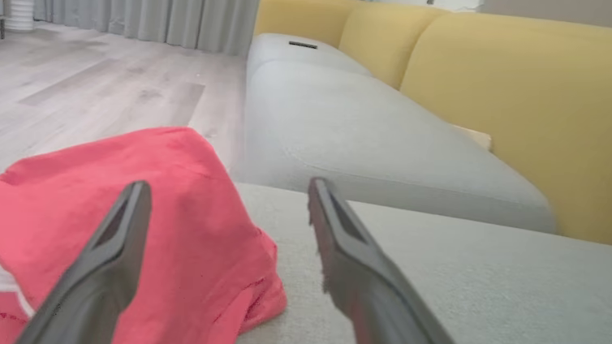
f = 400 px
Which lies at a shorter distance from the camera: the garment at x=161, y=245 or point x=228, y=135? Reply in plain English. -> The garment at x=161, y=245 is closer.
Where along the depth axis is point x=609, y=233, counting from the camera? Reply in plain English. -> Estimated at 82cm.
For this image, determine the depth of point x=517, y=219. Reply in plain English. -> Roughly 82cm.
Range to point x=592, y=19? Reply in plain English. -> I'd say 133cm.
